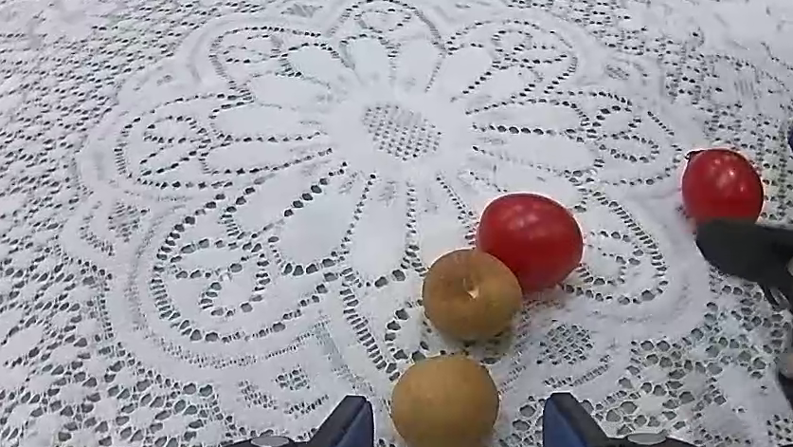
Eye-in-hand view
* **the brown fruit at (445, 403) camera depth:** 6.6 in
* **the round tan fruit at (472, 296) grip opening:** 1.1 in
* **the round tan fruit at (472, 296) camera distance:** 7.6 in
